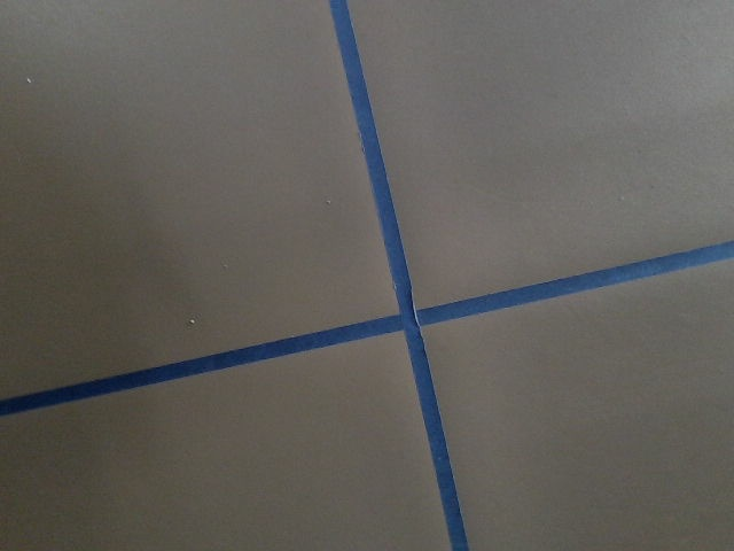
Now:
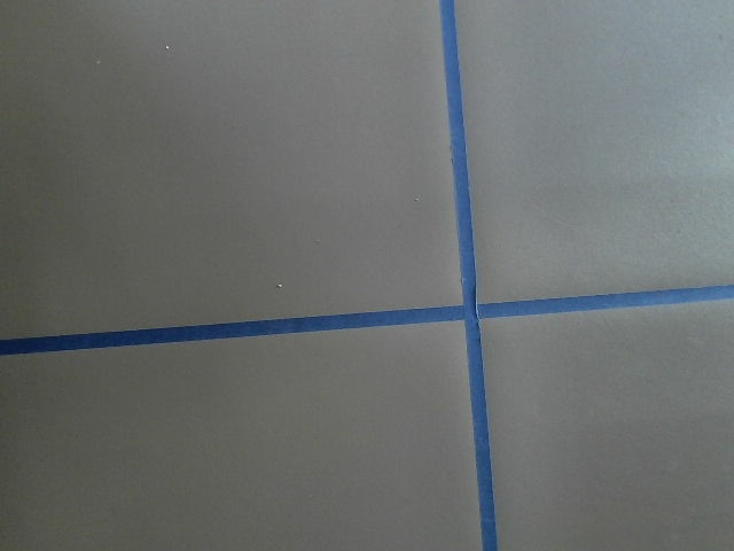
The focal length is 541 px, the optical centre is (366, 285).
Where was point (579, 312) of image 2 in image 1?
[538, 303]
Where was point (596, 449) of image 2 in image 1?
[577, 455]
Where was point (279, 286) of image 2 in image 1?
[191, 322]
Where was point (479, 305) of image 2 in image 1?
[419, 311]
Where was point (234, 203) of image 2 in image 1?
[128, 238]
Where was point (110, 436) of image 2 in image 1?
[50, 501]
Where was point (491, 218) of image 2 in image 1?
[418, 208]
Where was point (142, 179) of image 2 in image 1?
[27, 227]
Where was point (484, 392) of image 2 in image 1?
[437, 407]
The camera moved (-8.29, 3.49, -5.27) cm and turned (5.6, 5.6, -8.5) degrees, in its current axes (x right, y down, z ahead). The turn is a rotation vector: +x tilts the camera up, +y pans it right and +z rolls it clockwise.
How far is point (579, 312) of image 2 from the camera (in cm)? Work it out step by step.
Match in image 1: (538, 303)
Lens distortion: small
Without the rotation = (538, 303) rotated by (-5.6, -5.6, 8.5) degrees = (475, 376)
Parallax in x = 475 - 579 = -104 px
Pixels from centre = 475 - 366 = 109 px
Depth = (focal length · move right - pixels from centre · move ahead) / parallax = (541 · (-8.29) - 109 · (-5.27)) / (-104) = (-4484.89 - (-574.43)) / (-104) = -3910.46 / (-104) = 37.6 cm
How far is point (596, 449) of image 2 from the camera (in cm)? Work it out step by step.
Match in image 1: (577, 455)
Lens distortion: small
Without the rotation = (577, 455) rotated by (-5.6, -5.6, 8.5) degrees = (494, 535)
Parallax in x = 494 - 596 = -102 px
Pixels from centre = 494 - 366 = 128 px
Depth = (focal length · move right - pixels from centre · move ahead) / parallax = (541 · (-8.29) - 128 · (-5.27)) / (-102) = (-4484.89 - (-674.56)) / (-102) = -3810.33 / (-102) = 37.4 cm
